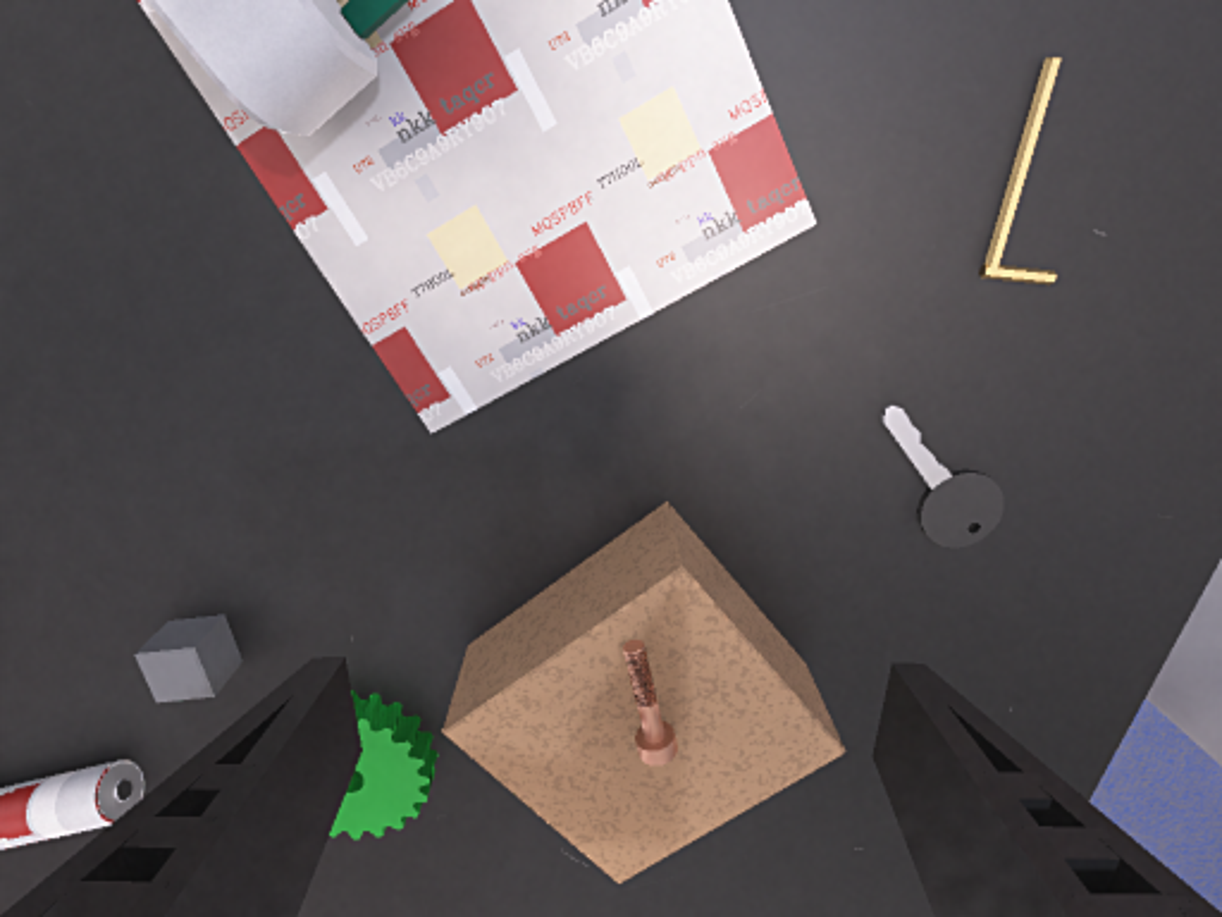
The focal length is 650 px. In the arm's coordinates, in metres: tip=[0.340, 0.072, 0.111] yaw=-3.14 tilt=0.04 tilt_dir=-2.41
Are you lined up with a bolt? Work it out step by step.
Bolt: pixel (652, 731)
Spot straight below the gripper: (606, 418)
Gap right in the picture ≈ 0.013 m
Gap up in the picture ≈ -0.075 m
Picture right, in the arm's axes = (cos(yaw), sin(yaw)) = (cos(-3.14), sin(-3.14)) = (-1.000, -0.002)
Picture up, in the arm's axes = (-sin(yaw), cos(yaw)) = (0.002, -1.000)
Move = gap right · picture right + gap up · picture up = 0.013 · (-1.000, -0.002) + (-0.075) · (0.002, -1.000) = (-0.013, 0.075) m
Goal = tip + move = (0.340, 0.072) + (-0.013, 0.075) = (0.327, 0.147) m
Distance to move = √((-0.013)² + 0.075²) = 0.076 m
Lined up (within 0.02 m)? 0.076 ≥ 0.02, so no
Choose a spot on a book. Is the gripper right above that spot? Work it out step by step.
Book: pixel (526, 182)
Spot straight below the gripper: (606, 418)
Gap right in the picture ≈ -0.021 m
Gap up in the picture ≈ 0.066 m
Picture right, in the arm's axes = (cos(yaw), sin(yaw)) = (cos(-3.14), sin(-3.14)) = (-1.000, -0.002)
Picture up, in the arm's axes = (-sin(yaw), cos(yaw)) = (0.002, -1.000)
Move = gap right · picture right + gap up · picture up = -0.021 · (-1.000, -0.002) + 0.066 · (0.002, -1.000) = (0.021, -0.066) m
Goal = tip + move = (0.340, 0.072) + (0.021, -0.066) = (0.361, 0.006) m
Distance to move = √(0.021² + (-0.066)²) = 0.069 m
Lined up (within 0.02 m)? 0.069 ≥ 0.02, so no
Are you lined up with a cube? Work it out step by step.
Cube: pixel (189, 657)
Spot straight below the gripper: (606, 418)
Gap right in the picture ≈ -0.131 m
Gap up in the picture ≈ -0.073 m
Picture right, in the arm's axes = (cos(yaw), sin(yaw)) = (cos(-3.14), sin(-3.14)) = (-1.000, -0.002)
Picture up, in the arm's axes = (-sin(yaw), cos(yaw)) = (0.002, -1.000)
Move = gap right · picture right + gap up · picture up = -0.131 · (-1.000, -0.002) + (-0.073) · (0.002, -1.000) = (0.131, 0.073) m
Goal = tip + move = (0.340, 0.072) + (0.131, 0.073) = (0.471, 0.145) m
Distance to move = √(0.131² + 0.073²) = 0.150 m
Lined up (within 0.02 m)? 0.150 ≥ 0.02, so no
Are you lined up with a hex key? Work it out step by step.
Hex key: pixel (1015, 189)
Spot straight below the gripper: (606, 418)
Gap right in the picture ≈ 0.111 m
Gap up in the picture ≈ 0.066 m
Picture right, in the arm's axes = (cos(yaw), sin(yaw)) = (cos(-3.14), sin(-3.14)) = (-1.000, -0.002)
Picture up, in the arm's axes = (-sin(yaw), cos(yaw)) = (0.002, -1.000)
Move = gap right · picture right + gap up · picture up = 0.111 · (-1.000, -0.002) + 0.066 · (0.002, -1.000) = (-0.111, -0.066) m
Goal = tip + move = (0.340, 0.072) + (-0.111, -0.066) = (0.229, 0.006) m
Distance to move = √((-0.111)² + (-0.066)²) = 0.129 m
Lined up (within 0.02 m)? 0.129 ≥ 0.02, so no
